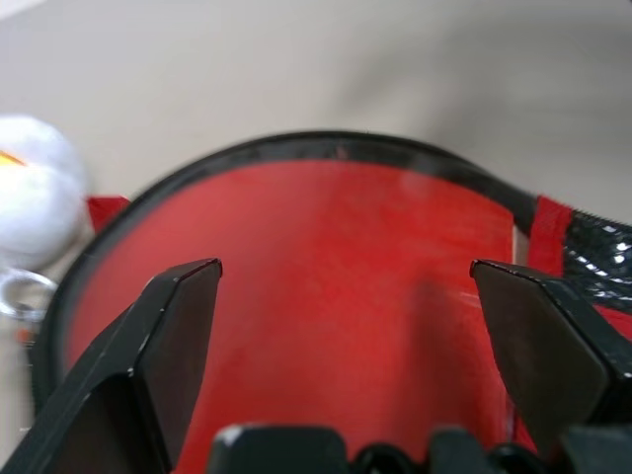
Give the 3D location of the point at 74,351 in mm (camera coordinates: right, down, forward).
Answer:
(-83, 38, 134)

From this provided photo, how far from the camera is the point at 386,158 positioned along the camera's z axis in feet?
0.60

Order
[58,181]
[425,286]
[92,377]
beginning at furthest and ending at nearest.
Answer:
[58,181]
[425,286]
[92,377]

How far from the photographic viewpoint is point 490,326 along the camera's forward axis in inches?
3.67

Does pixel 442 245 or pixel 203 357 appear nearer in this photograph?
pixel 203 357

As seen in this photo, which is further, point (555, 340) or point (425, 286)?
point (425, 286)

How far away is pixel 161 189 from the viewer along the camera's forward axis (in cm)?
18.5

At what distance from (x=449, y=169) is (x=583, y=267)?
2.58 inches

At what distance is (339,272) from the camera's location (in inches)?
5.58

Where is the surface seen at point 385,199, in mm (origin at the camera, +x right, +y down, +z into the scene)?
(30, -17, 168)

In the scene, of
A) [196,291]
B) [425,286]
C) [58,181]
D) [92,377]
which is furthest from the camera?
[58,181]

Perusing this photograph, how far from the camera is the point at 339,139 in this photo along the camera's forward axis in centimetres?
19.1

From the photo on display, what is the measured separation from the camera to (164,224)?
0.17 metres

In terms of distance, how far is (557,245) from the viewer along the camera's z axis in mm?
140

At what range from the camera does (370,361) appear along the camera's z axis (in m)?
0.11

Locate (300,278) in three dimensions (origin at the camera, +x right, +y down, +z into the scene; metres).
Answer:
(-0.005, 0.013, 0.136)

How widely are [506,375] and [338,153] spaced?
0.422 feet

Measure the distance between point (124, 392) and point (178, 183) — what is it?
0.14 metres

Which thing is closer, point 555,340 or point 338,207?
point 555,340

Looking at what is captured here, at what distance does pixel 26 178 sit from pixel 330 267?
13.3 centimetres

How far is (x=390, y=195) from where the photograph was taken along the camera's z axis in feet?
0.55

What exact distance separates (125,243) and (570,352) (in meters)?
0.16
